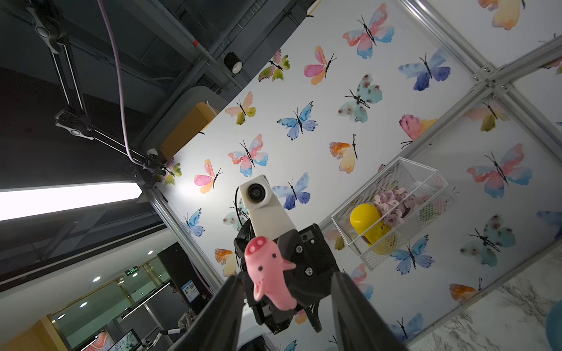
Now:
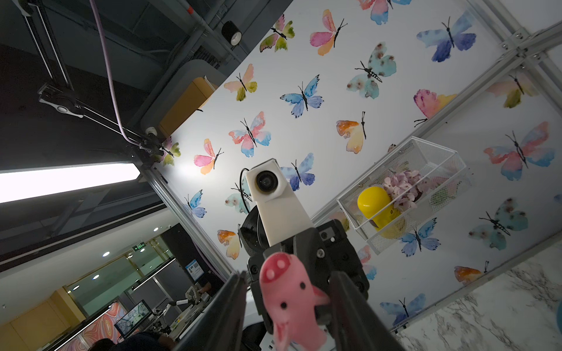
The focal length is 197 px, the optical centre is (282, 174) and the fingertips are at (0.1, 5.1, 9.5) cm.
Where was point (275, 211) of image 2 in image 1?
[263, 217]
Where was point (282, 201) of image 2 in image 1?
[269, 209]
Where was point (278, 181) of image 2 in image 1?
[265, 192]
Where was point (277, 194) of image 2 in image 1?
[265, 202]
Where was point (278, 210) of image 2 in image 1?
[266, 217]
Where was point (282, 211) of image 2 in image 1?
[269, 217]
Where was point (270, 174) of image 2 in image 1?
[259, 186]
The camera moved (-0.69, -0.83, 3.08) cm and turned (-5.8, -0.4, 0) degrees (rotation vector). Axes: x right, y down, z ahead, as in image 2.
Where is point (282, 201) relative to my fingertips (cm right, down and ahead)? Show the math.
Same point in image 1: (269, 209)
Lens distortion: small, but non-square pixels can throw off triangulation
Estimated depth ≈ 17.5 cm
Right of the camera ≈ 0.0 cm
Down from the camera ≈ 2.2 cm
Offset = (right, down, depth) − fingertips = (0.0, 2.2, 17.5) − (0.1, 5.1, 9.5) = (-0.1, -2.9, 8.0) cm
Between the fingers? no
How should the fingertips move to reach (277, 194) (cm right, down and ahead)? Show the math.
Same point in image 1: (265, 202)
Lens distortion: small, but non-square pixels can throw off triangulation
Estimated depth ≈ 17.1 cm
Right of the camera = (x − centre x) × depth / focal length = (277 − 282) × 17.1 / 197 = -0.4 cm
Down from the camera = (y − centre y) × depth / focal length = (194 − 174) × 17.1 / 197 = 1.7 cm
Offset = (right, down, depth) − fingertips = (-0.4, 1.7, 17.1) − (0.1, 5.1, 9.5) = (-0.5, -3.4, 7.6) cm
Between the fingers? no
